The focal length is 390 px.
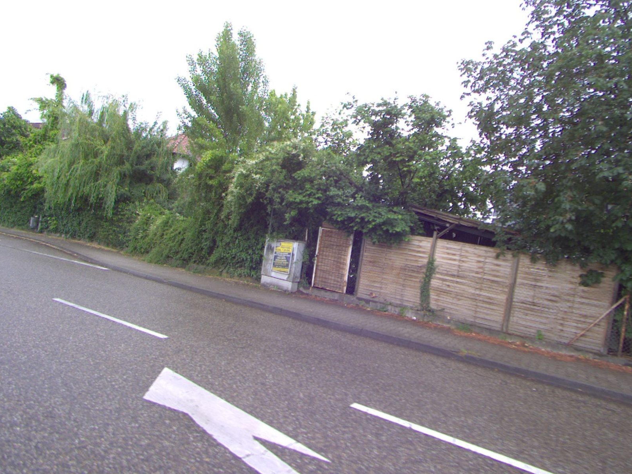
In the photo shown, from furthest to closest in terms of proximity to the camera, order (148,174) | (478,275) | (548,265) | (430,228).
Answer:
(148,174) → (430,228) → (478,275) → (548,265)

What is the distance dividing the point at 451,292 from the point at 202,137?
935 cm

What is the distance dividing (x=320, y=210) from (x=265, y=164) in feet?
9.23

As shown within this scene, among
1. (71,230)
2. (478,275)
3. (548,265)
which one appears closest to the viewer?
(548,265)

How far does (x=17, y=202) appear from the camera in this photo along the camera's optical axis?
24504 millimetres

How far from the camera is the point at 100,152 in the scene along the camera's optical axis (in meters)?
19.2

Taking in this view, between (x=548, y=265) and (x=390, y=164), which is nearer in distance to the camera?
(x=548, y=265)

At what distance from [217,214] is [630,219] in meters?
11.1

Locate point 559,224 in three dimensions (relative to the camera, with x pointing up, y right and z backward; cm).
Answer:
(24, 479, -738)

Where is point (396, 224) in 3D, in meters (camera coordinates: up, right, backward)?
(0.29, 1.98, -9.45)

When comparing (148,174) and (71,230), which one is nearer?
(148,174)

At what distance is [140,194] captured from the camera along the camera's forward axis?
18.1 m

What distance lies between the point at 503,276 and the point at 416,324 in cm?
222

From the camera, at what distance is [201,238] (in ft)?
43.1

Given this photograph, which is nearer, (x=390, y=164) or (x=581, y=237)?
(x=581, y=237)

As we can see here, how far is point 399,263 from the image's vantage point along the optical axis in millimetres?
9772

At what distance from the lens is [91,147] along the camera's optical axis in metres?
19.4

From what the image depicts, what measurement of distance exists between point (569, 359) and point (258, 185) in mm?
7933

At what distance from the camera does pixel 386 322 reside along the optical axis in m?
8.48

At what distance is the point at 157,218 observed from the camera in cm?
1574

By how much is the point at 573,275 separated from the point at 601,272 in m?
0.48

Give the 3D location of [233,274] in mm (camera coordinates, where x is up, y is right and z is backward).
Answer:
(-1161, -2617, -12660)

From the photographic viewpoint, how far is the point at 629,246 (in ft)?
22.2
